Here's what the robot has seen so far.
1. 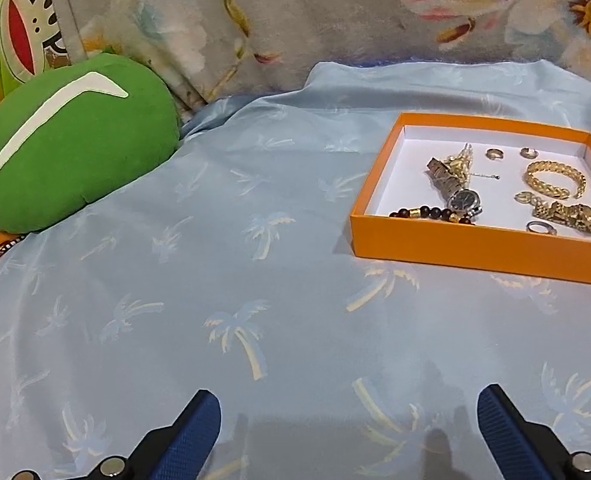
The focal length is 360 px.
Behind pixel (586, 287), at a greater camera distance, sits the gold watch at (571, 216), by 2 inches.
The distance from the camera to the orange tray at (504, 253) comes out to 7 inches.
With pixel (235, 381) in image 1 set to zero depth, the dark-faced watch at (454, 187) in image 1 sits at 3 inches.
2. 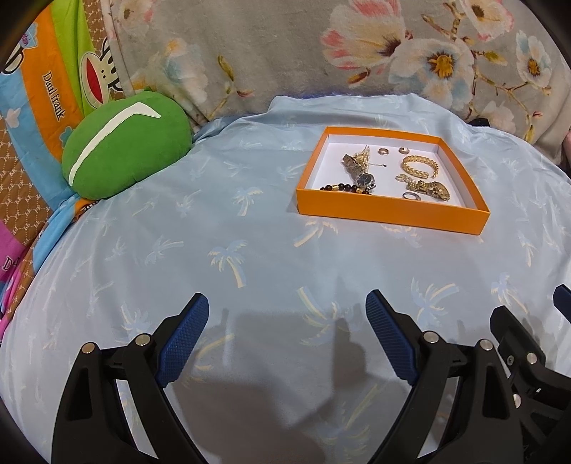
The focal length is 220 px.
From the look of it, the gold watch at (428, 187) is 9 inches from the camera.
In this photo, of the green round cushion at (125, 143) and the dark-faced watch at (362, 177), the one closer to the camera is the dark-faced watch.
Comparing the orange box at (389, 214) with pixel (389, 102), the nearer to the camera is the orange box at (389, 214).
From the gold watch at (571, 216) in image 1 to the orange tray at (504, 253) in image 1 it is 4 inches.
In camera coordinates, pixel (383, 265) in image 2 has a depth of 6 inches.
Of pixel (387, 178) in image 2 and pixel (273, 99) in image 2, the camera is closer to pixel (387, 178) in image 2.
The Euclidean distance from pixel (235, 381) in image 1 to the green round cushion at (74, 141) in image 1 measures 17 inches.
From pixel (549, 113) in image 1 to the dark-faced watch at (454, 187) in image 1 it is 8 inches.
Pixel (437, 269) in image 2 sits 6 inches from the camera.
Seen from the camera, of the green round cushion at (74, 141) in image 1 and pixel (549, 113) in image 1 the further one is the green round cushion at (74, 141) in image 1.
